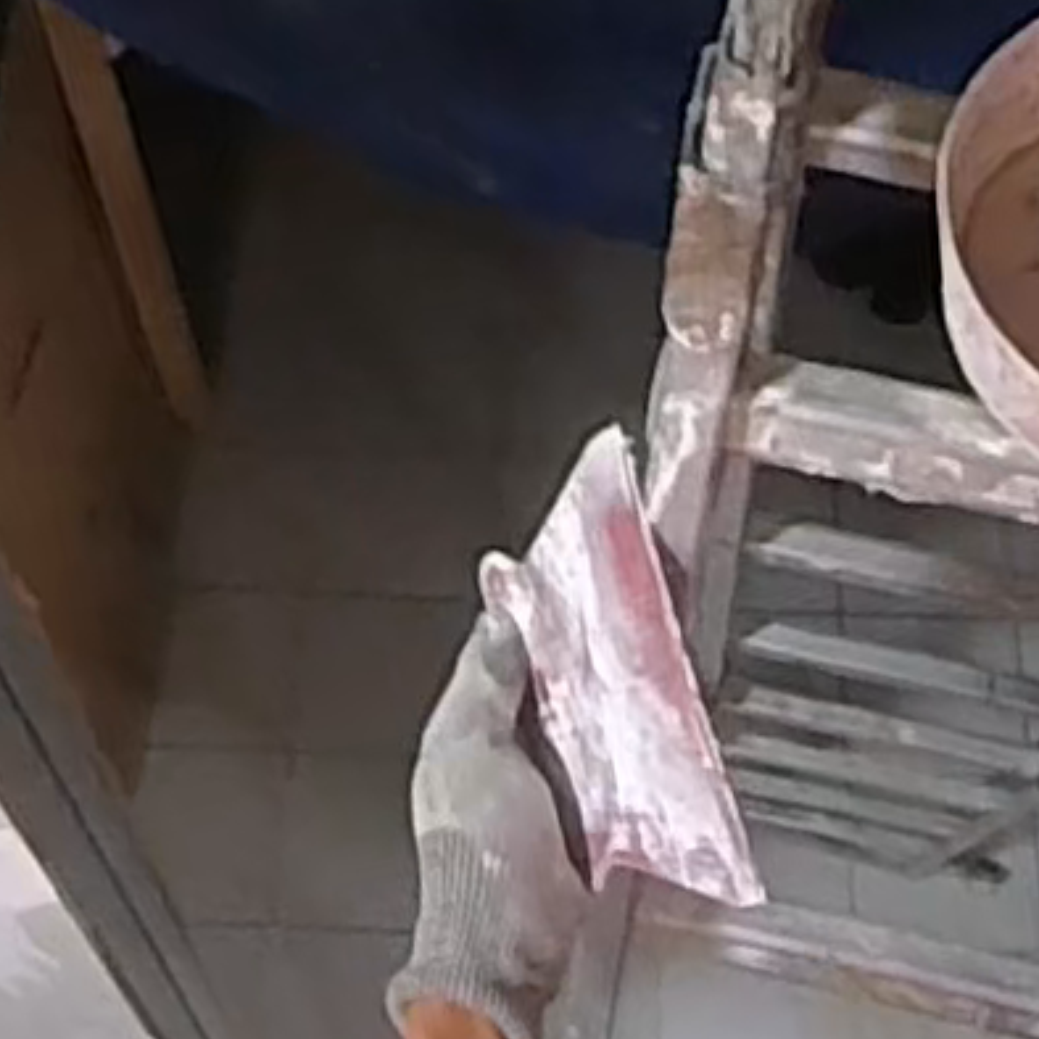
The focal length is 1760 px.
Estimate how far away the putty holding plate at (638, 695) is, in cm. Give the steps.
Edges: (601, 427), (744, 907)
Real size ≈ 18.6 cm
Size in pixels = √((744 - 601)² + (907 - 427)²) = 501 px
Distance = focal length · real size / size in pixels = 1760 · 18.6 / 501 = 65.3 cm
